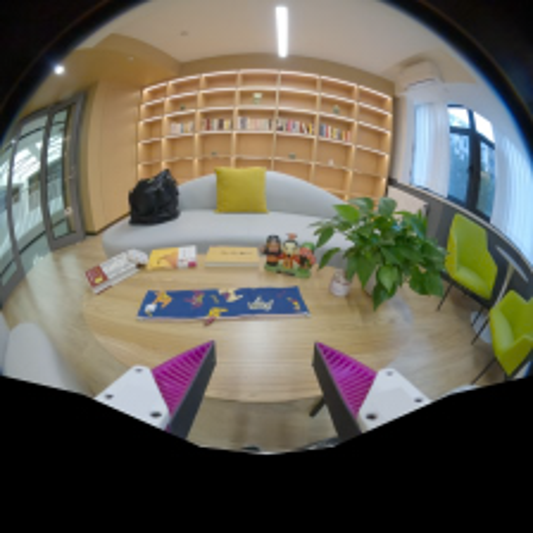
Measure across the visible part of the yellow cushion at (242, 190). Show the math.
Actual size ≈ 37.0 cm
Opposite edges: (217, 190), (265, 190)
Size in the image = 265 − 217 = 48 px
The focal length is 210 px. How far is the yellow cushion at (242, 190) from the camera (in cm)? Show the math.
Distance = focal length × actual size ÷ size in the image = 210 × 37.0 ÷ 48 = 161.9 cm
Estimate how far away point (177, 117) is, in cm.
235.7
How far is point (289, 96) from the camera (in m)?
2.193
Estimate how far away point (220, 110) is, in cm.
229.2
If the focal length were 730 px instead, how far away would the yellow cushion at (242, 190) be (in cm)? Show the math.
Distance = focal length × actual size ÷ size in the image = 730 × 37.0 ÷ 48 = 562.7 cm
